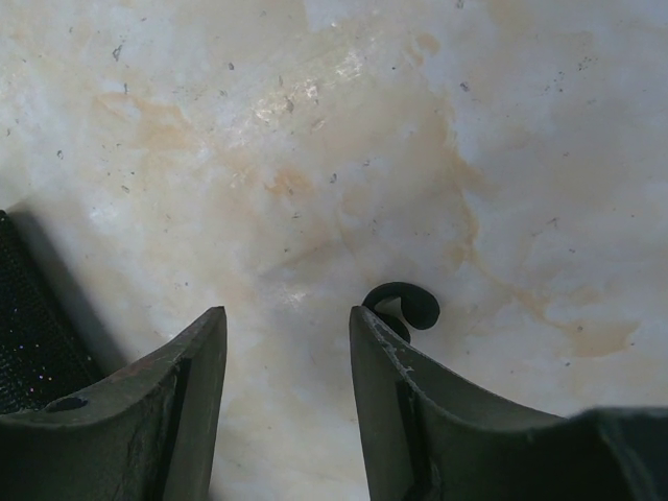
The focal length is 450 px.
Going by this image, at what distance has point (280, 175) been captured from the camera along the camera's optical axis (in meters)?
0.151

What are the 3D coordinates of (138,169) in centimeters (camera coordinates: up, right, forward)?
(2.9, -7.1, 15.9)

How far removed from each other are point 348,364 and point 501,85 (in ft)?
0.354

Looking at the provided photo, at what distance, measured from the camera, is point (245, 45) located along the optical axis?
0.138m

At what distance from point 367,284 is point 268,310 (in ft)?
0.130

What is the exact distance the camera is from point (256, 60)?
13.9cm

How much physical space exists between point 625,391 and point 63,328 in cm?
20.6

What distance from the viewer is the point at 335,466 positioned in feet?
0.628

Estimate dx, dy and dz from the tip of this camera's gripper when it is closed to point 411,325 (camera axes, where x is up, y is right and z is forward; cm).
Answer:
(-0.5, 4.2, 1.3)

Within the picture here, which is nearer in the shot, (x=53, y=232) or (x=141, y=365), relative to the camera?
(x=141, y=365)

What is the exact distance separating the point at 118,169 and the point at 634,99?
0.164 metres

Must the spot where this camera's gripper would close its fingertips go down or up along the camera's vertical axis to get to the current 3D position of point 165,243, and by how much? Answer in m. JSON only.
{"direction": "up", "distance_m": 0.024}

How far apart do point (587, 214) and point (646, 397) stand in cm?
6.9

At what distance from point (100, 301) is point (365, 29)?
146 millimetres

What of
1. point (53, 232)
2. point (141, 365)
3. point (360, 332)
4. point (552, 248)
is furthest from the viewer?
point (53, 232)

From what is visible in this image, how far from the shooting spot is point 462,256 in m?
0.150

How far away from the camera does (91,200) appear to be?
16.6 centimetres

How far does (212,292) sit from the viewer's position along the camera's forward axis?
0.172 metres

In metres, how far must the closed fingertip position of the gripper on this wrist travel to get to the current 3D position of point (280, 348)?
0.032

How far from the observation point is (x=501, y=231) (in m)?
0.146

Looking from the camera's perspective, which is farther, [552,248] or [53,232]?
[53,232]

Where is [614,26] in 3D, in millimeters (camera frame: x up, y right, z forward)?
(58, 73, 122)

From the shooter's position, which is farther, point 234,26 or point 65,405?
point 234,26

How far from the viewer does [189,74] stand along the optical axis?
0.144 meters

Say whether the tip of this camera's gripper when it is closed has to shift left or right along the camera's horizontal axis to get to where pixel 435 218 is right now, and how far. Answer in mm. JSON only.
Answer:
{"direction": "right", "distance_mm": 47}

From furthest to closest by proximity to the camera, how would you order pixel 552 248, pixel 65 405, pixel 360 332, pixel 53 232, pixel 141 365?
pixel 53 232 → pixel 552 248 → pixel 360 332 → pixel 141 365 → pixel 65 405

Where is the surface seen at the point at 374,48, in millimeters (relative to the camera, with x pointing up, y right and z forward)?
(59, 11, 133)
